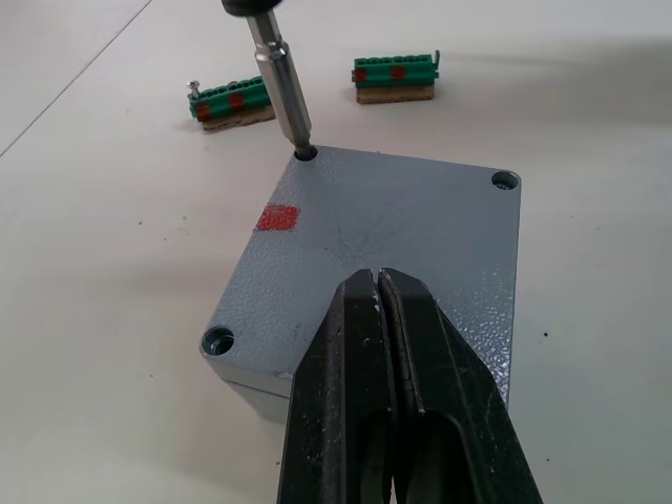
What's the camera's distance to the surface at (375,305)?
a: 44mm
b: 83mm
b
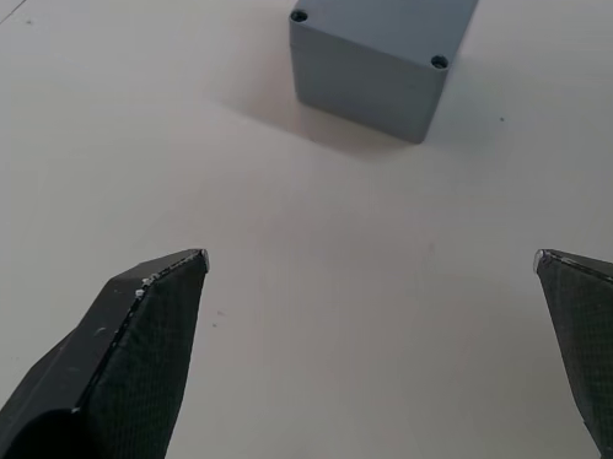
What's the camera's distance to the surface at (30,6)?
a: 559mm
b: 297mm
b
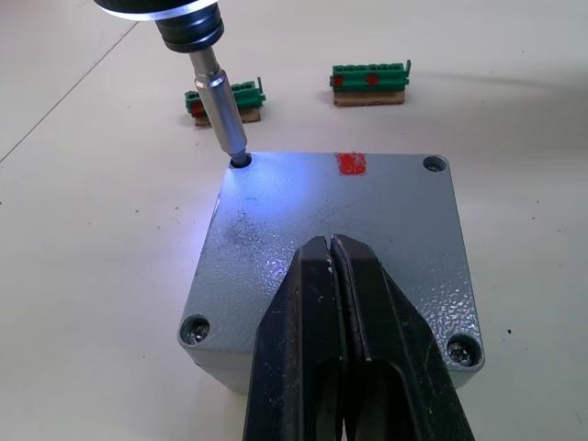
What's the camera's distance to the lid at (367,212)?
a: 112mm
b: 176mm
c: 71mm
d: 45mm
a
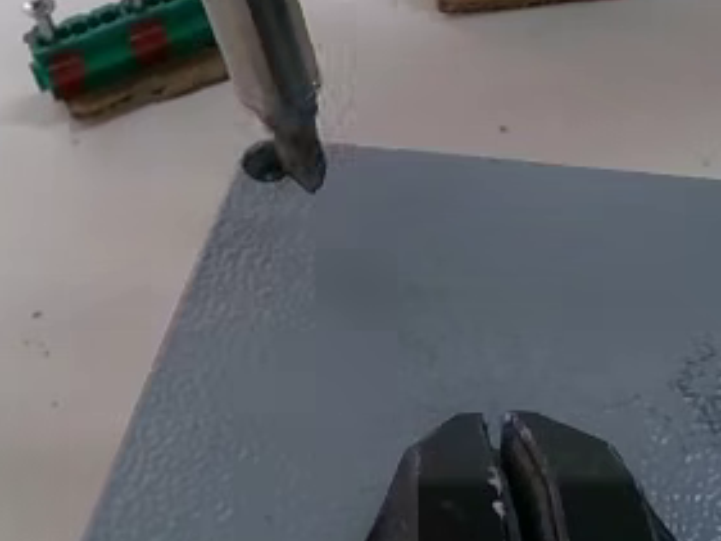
What's the camera's distance to the surface at (237,288)?
a: 117mm
b: 56mm
a
